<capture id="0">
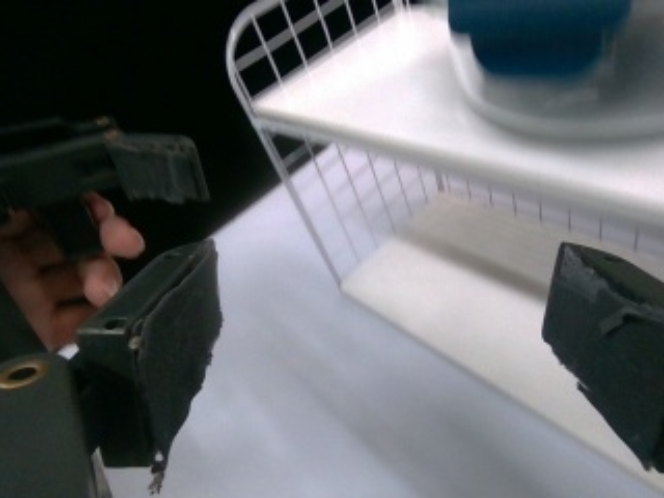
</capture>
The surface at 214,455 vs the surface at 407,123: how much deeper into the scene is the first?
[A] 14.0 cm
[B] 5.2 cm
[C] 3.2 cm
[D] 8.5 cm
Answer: A
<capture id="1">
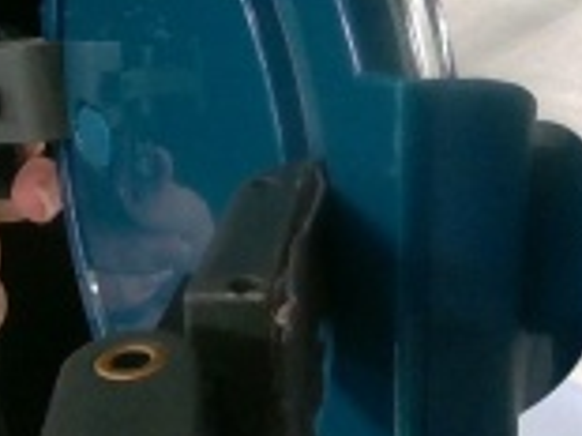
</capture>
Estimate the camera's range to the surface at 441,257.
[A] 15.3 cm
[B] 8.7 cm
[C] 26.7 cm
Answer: B
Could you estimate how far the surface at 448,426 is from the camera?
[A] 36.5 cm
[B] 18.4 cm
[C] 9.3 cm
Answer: C
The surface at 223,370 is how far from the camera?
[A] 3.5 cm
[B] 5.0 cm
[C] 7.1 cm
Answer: C
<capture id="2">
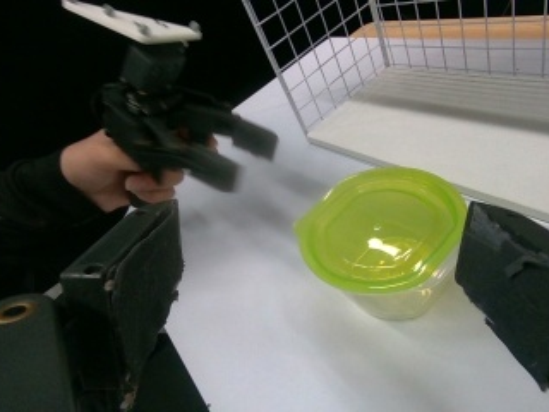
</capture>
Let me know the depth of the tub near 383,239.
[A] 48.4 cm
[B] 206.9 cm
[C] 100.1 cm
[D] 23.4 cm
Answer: D
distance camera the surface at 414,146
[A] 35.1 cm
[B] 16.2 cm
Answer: A
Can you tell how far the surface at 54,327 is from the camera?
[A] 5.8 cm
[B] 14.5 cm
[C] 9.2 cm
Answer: A
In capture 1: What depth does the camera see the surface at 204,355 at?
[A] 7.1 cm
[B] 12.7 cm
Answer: A
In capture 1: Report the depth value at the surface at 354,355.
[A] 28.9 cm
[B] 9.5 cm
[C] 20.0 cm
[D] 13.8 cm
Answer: B
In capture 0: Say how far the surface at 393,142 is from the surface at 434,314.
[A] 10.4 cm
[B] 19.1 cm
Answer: B
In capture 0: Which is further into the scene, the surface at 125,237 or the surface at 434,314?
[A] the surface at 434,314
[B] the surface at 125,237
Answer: A
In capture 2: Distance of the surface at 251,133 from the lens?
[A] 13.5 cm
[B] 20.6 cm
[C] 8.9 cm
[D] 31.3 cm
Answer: D
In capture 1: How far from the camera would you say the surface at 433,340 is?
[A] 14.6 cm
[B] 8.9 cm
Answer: B
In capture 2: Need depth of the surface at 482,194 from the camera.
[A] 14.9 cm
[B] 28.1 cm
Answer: B
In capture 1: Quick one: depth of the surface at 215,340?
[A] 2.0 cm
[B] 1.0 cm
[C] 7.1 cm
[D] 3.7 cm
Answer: C
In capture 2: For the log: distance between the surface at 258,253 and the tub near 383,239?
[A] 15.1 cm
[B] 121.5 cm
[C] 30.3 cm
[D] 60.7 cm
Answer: A
